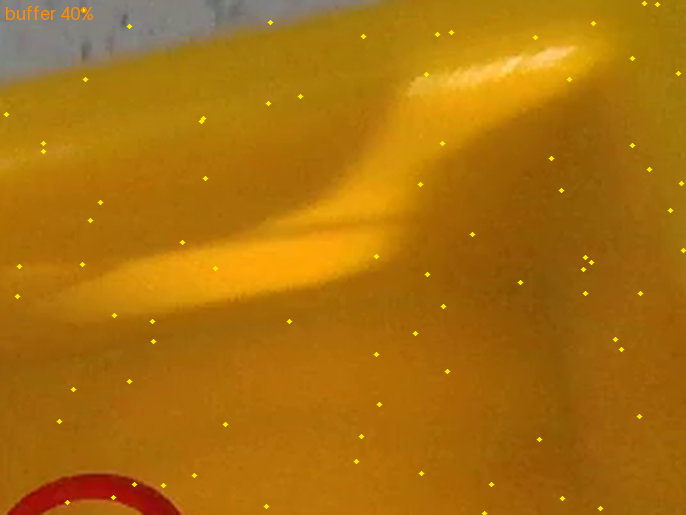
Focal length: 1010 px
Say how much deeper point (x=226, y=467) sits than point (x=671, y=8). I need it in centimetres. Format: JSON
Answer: {"answer_cm": 6.3}
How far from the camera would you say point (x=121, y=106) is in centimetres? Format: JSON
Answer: {"answer_cm": 9.4}
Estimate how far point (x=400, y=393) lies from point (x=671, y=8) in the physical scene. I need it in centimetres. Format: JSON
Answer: {"answer_cm": 7.8}
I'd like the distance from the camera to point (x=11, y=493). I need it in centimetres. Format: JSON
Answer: {"answer_cm": 15.6}
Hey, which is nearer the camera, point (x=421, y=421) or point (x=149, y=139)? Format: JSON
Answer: {"answer": "point (x=149, y=139)"}
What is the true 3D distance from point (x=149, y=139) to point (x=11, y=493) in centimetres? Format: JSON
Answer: {"answer_cm": 8.5}
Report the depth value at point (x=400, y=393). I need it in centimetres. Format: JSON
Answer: {"answer_cm": 15.4}
